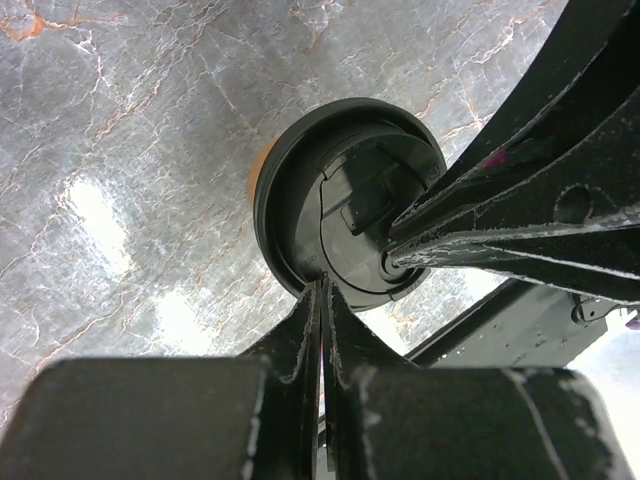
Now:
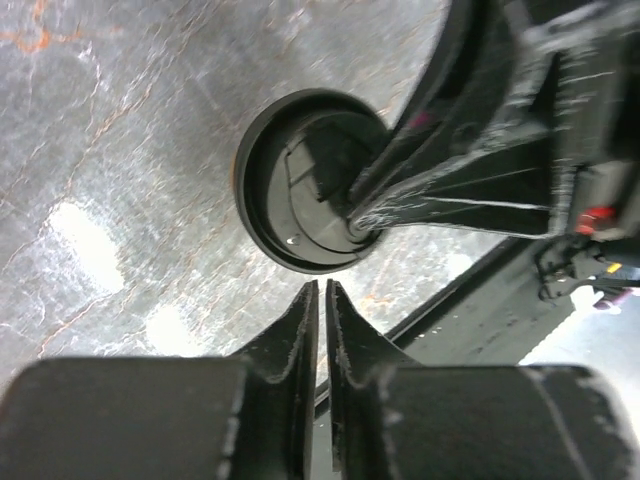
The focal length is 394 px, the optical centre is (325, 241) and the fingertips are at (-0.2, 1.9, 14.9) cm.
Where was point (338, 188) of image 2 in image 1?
[376, 219]
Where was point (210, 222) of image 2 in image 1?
[223, 236]
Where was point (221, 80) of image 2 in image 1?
[240, 76]
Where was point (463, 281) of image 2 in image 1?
[490, 298]
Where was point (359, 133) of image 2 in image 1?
[407, 156]
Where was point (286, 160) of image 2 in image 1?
[321, 188]
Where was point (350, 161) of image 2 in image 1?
[393, 187]
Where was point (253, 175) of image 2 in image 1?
[279, 198]
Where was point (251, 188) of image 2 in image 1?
[275, 213]
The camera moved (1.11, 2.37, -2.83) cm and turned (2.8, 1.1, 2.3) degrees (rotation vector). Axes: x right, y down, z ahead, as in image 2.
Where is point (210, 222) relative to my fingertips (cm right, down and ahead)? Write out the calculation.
In image 1: (223, 236)
Lens distortion: small
Corrected for the turn = (223, 236) rotated by (-2.8, -1.1, -2.3) degrees = (215, 260)
Shift in y = 260 - 222 = 38 px
Pixels from centre = 260 - 241 = 19 px
Depth = (focal length * move down - pixels from centre * move ahead) / shift = (394 * 2.37 - 19 * (-2.83)) / 38 = (933.78 - (-53.77)) / 38 = 987.55 / 38 = 26.0 cm
Right of the camera = (x - centre x) * depth / focal length = (210 - 325) * 26.0 / 394 = -7.6 cm
Down from the camera = (y - centre y) * depth / focal length = (222 - 241) * 26.0 / 394 = -1.3 cm
From the fingertips = (right, down, depth) - fingertips = (-7.6, -1.3, 26.0) - (-0.2, 1.9, 14.9) = (-7.4, -3.2, 11.1) cm
Between the fingers? no
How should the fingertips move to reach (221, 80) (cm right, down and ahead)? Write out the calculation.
In image 1: (240, 76)
Lens distortion: small
Corrected for the turn = (240, 76) rotated by (-2.8, -1.1, -2.3) degrees = (228, 101)
Shift in y = 101 - 80 = 21 px
Pixels from centre = 101 - 241 = -140 px
Depth = (focal length * move down - pixels from centre * move ahead) / shift = (394 * 2.37 - (-140) * (-2.83)) / 21 = (933.78 - 396.2) / 21 = 537.58 / 21 = 25.6 cm
Right of the camera = (x - centre x) * depth / focal length = (221 - 325) * 25.6 / 394 = -6.8 cm
Down from the camera = (y - centre y) * depth / focal length = (80 - 241) * 25.6 / 394 = -10.5 cm
From the fingertips = (right, down, depth) - fingertips = (-6.8, -10.5, 25.6) - (-0.2, 1.9, 14.9) = (-6.6, -12.4, 10.7) cm
Between the fingers? no
